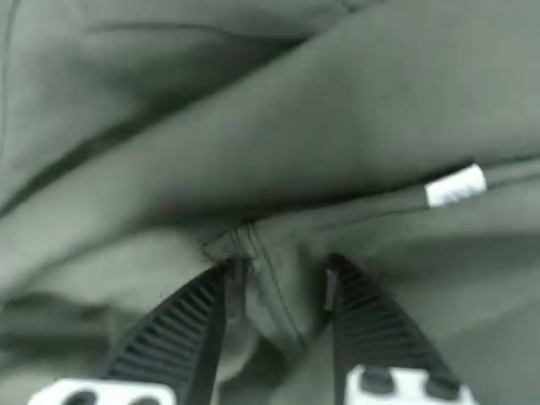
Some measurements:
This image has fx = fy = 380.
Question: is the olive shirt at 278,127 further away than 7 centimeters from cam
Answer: Yes.

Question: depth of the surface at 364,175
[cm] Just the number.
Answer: 11.7

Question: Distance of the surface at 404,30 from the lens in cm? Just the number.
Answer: 10.3

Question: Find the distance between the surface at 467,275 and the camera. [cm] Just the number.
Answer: 12.2

